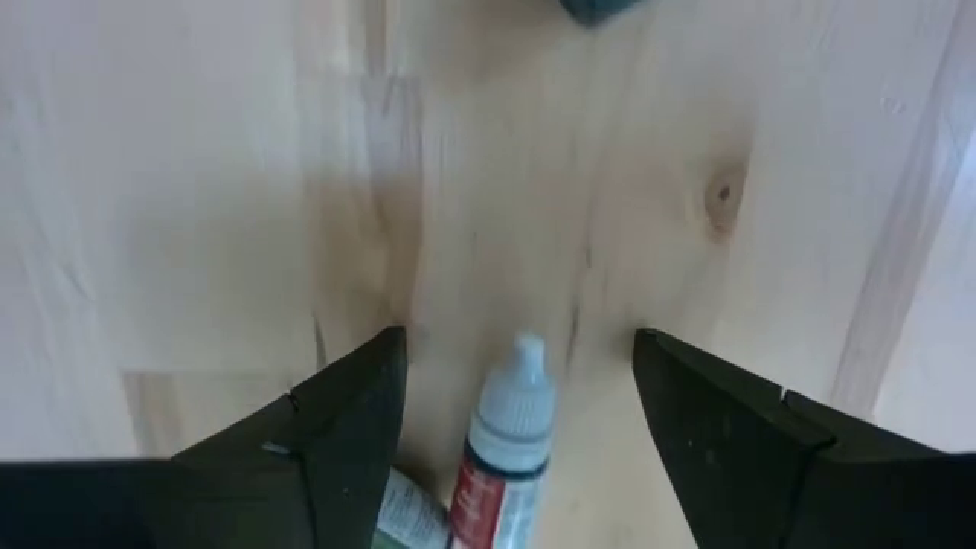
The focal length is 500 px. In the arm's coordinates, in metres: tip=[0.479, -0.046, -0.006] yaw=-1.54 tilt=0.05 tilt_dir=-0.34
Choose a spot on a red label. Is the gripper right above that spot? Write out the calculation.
Red label: pixel (479, 493)
Going straight down, the gripper lands at: (533, 357)
Offset right in the image ≈ -0.012 m
Offset up in the image ≈ -0.027 m
Image right, in the arm's axes = (cos(yaw), sin(yaw)) = (cos(-1.54), sin(-1.54)) = (0.031, -1.000)
Image up, in the arm's axes = (-sin(yaw), cos(yaw)) = (1.000, 0.031)
Move = offset right * image right + offset up * image up = -0.012 * (0.031, -1.000) + (-0.027) * (1.000, 0.031) = (-0.027, 0.011) m
New position = tip + move = (0.479, -0.046) + (-0.027, 0.011) = (0.452, -0.035) m
Distance to move = sqrt((-0.027)^2 + 0.011^2) = 0.029 m
Lined up (within 0.02 m)? 0.029 >= 0.02, so no
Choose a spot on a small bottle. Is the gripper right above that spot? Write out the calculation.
Small bottle: pixel (510, 435)
Going straight down, the gripper lands at: (533, 357)
Offset right in the image ≈ -0.005 m
Offset up in the image ≈ -0.012 m
Image right, in the arm's axes = (cos(yaw), sin(yaw)) = (cos(-1.54), sin(-1.54)) = (0.031, -1.000)
Image up, in the arm's axes = (-sin(yaw), cos(yaw)) = (1.000, 0.031)
Move = offset right * image right + offset up * image up = -0.005 * (0.031, -1.000) + (-0.012) * (1.000, 0.031) = (-0.012, 0.005) m
New position = tip + move = (0.479, -0.046) + (-0.012, 0.005) = (0.467, -0.041) m
Distance to move = sqrt((-0.012)^2 + 0.005^2) = 0.013 m
Lined up (within 0.02 m)? 0.013 < 0.02, so yes
